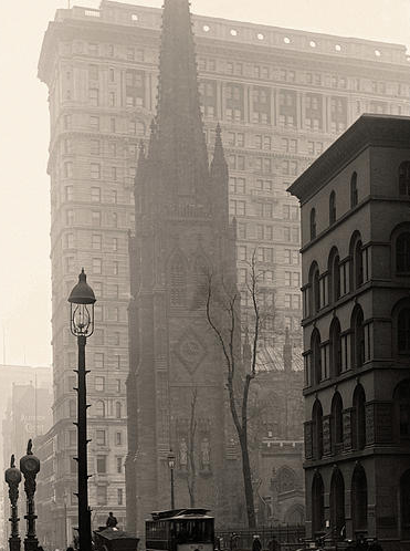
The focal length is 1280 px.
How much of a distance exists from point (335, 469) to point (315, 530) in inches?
197

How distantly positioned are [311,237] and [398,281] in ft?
35.8

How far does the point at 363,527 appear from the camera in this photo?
58.2 metres

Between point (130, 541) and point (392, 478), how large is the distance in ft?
46.5

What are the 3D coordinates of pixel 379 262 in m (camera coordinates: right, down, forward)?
(7.81, -0.57, 56.97)

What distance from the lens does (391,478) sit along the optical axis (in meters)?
55.7

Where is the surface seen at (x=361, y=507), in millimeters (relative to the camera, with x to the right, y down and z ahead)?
(7332, 10813, 59048)

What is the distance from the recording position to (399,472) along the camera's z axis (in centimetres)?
5583

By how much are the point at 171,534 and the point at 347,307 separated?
14581mm

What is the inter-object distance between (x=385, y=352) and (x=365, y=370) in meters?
1.44

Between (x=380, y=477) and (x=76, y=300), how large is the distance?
1327 inches

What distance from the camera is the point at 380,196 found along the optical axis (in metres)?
57.3

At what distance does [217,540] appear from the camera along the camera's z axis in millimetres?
69686

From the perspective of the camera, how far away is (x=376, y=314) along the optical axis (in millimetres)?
56827

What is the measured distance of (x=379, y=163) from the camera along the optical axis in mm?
57595

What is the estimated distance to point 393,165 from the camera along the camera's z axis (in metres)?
57.8

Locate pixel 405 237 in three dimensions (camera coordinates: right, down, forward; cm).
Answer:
(907, -173, 5780)

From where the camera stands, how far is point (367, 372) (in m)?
57.4
